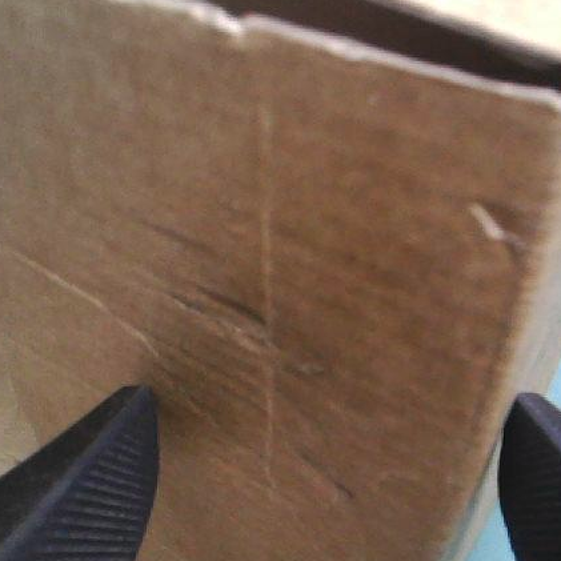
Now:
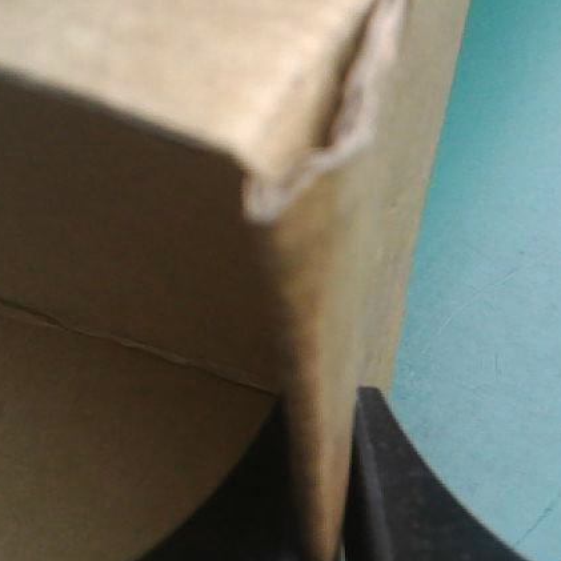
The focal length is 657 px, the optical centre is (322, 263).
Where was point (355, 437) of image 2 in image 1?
on the gripper
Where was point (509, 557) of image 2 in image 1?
on the gripper
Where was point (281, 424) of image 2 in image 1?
on the gripper
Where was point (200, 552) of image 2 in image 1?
on the gripper
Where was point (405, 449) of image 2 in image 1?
on the gripper
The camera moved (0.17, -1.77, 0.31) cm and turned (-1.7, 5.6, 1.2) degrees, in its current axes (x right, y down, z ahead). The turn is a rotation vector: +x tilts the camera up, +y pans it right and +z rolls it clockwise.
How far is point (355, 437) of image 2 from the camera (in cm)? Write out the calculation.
Same point in image 1: it moves with the camera, so can't triangulate
Depth by eye ≈ 9.9 cm
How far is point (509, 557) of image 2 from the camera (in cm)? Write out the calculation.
Same point in image 1: it moves with the camera, so can't triangulate
Depth by eye ≈ 7.0 cm
